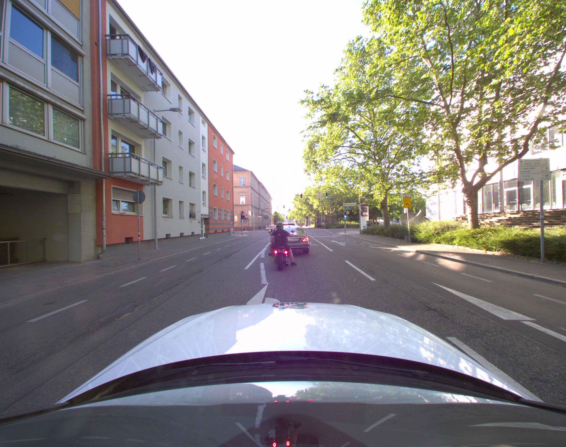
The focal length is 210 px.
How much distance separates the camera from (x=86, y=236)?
9027mm

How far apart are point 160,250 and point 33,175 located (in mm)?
6267

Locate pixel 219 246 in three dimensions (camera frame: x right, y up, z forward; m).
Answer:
(-5.07, -1.79, 15.93)

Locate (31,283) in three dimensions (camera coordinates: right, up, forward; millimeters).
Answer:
(-7288, -1715, 6043)

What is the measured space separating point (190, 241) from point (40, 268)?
10718mm

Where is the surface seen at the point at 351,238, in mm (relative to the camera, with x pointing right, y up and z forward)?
(6517, -1635, 21247)

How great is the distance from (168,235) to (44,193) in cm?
666

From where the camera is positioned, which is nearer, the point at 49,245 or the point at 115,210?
the point at 49,245

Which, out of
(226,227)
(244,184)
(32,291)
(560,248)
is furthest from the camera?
(244,184)

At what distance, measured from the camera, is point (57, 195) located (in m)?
9.07

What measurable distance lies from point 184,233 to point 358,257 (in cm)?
1379

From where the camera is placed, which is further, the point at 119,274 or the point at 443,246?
the point at 443,246

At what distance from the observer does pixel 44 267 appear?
25.4ft

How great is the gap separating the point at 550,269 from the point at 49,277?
15.2 meters

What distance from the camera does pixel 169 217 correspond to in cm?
1494

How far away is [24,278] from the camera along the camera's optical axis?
251 inches

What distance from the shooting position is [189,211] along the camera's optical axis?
704 inches

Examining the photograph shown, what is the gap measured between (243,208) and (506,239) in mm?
44454

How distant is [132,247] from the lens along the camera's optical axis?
11.7 metres

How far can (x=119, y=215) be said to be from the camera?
1056cm

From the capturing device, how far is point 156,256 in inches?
421

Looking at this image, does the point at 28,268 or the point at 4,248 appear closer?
the point at 28,268

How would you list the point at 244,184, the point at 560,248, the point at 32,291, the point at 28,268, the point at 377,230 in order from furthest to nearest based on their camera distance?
the point at 244,184 > the point at 377,230 > the point at 28,268 > the point at 560,248 > the point at 32,291
